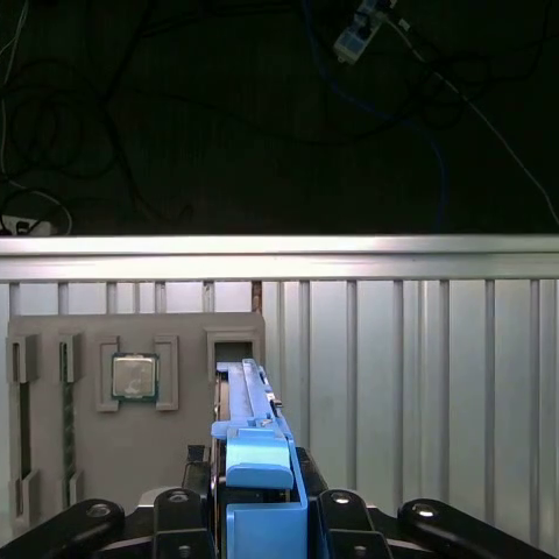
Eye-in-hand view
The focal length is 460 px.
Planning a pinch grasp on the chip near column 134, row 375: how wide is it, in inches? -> 1.4
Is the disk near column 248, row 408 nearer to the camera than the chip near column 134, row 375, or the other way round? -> disk
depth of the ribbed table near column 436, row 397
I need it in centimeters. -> 38.8
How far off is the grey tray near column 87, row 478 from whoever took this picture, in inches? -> 14.5
